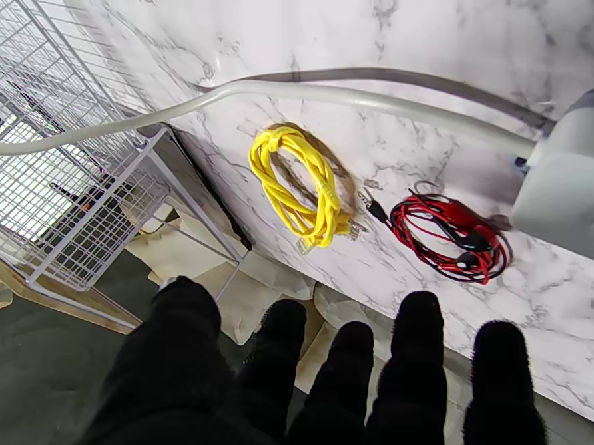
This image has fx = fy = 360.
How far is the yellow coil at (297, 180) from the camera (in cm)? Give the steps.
True span ≈ 8.6 cm
Endpoints: (269, 130), (331, 240)
Span in pixels = √((331 − 269)² + (240 − 130)²) = 126 px
Distance = focal length × true span ÷ span in pixels = 360 × 8.6 ÷ 126 = 24.6 cm
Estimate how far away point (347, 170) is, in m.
0.23
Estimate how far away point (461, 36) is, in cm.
12.2
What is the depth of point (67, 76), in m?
0.36
